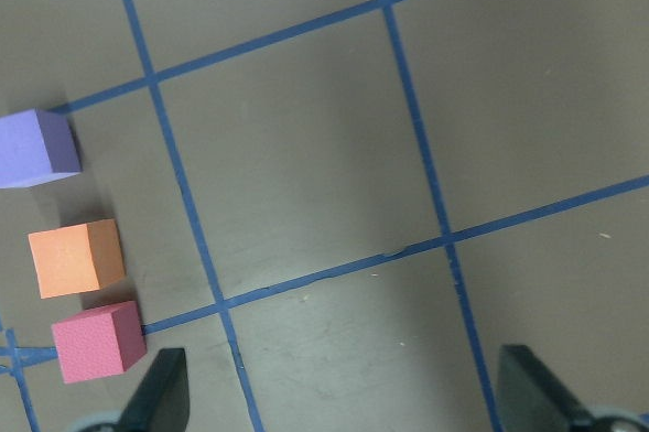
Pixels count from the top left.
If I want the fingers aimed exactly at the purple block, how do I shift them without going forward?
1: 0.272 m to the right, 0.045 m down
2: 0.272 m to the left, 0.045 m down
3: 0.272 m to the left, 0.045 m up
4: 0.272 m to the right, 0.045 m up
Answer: 3
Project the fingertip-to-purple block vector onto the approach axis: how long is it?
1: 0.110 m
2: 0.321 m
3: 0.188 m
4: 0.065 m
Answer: 2
